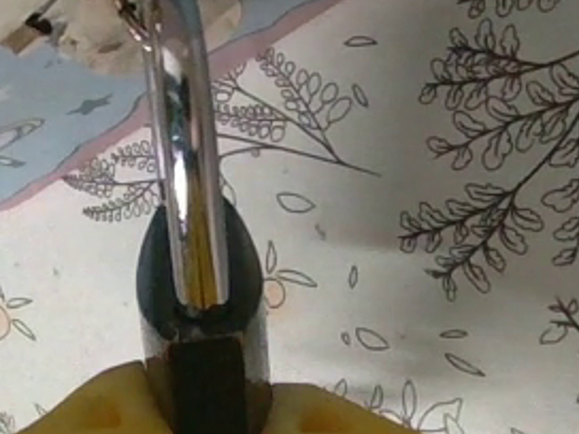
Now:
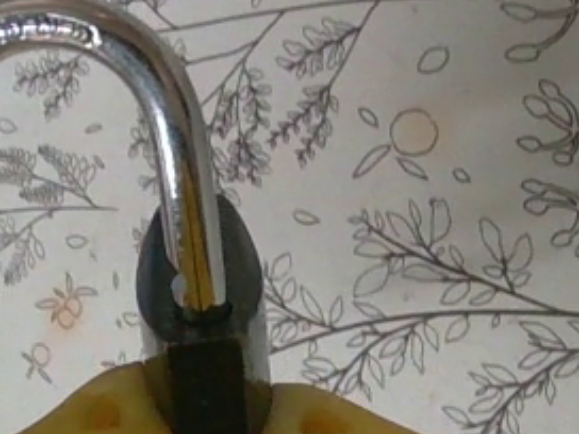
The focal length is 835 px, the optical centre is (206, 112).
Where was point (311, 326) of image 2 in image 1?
out of view
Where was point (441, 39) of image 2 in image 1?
out of view
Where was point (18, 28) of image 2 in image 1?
moved
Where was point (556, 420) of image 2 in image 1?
out of view
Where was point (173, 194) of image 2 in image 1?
moved
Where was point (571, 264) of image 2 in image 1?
out of view
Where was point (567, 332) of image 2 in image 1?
out of view
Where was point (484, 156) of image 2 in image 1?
out of view
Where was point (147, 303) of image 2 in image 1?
on the gripper
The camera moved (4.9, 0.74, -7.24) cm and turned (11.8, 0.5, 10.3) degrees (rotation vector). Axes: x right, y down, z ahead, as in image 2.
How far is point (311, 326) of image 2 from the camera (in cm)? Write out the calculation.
Same point in image 1: out of view, so can't triangulate
Estimated depth: about 16.5 cm
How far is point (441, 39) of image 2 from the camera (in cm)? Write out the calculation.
Same point in image 1: out of view, so can't triangulate
Estimated depth: about 15.3 cm
